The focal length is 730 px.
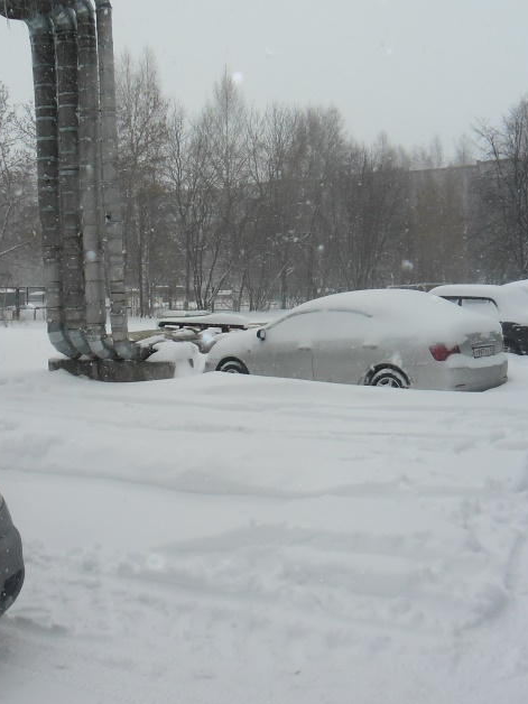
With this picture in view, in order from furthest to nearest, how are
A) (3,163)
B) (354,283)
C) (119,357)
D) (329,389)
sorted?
(354,283) > (3,163) > (119,357) > (329,389)

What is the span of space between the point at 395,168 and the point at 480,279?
9981 millimetres

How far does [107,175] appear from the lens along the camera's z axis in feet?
30.5

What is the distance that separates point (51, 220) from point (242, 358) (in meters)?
3.15

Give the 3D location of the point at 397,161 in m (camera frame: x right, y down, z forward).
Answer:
(8.48, -12.09, 46.39)

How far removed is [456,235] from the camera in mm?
47418

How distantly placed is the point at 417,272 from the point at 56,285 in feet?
127

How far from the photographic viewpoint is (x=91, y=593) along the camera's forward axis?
3732 mm

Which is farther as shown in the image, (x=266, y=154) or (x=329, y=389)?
(x=266, y=154)

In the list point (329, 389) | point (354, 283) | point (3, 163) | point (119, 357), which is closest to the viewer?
point (329, 389)

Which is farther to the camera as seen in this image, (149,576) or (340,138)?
(340,138)

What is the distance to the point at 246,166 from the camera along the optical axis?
124ft

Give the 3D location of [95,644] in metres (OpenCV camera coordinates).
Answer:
(-0.75, 1.30, 3.25)

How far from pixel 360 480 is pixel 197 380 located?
12.3ft

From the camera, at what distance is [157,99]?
34.3m

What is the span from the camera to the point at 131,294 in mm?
39138

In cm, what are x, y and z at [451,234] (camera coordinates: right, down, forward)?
(1211, -759, 4726)

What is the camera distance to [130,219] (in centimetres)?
3498

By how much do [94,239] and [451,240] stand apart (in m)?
41.0

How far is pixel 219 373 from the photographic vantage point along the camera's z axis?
8.80 metres

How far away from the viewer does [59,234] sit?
9.65 meters

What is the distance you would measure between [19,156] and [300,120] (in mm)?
14872

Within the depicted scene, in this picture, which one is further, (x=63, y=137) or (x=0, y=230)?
(x=0, y=230)
